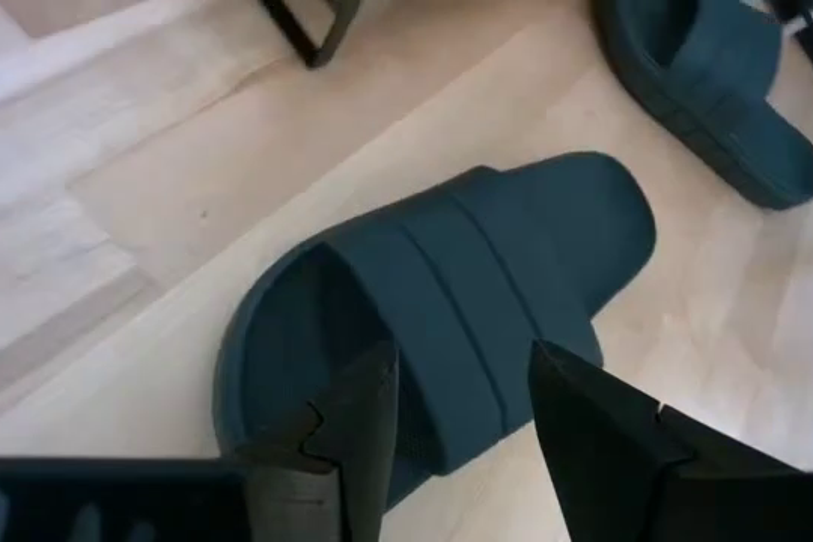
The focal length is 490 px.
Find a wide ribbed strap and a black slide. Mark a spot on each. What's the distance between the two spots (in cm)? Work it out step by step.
Wide ribbed strap: pixel (721, 73), depth ≈ 32.3 cm
Black slide: pixel (481, 268), depth ≈ 16.5 cm
Gap in the image plane ≈ 22.9 cm
Depth gap = 32.3 - 16.5 = 15.8 cm
Distance = √(gap in the image plane² + depth gap²) = √(22.9² + 15.8²) = 27.8 cm
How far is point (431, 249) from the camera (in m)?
0.161
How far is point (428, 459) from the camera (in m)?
0.153
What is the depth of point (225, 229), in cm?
18.0
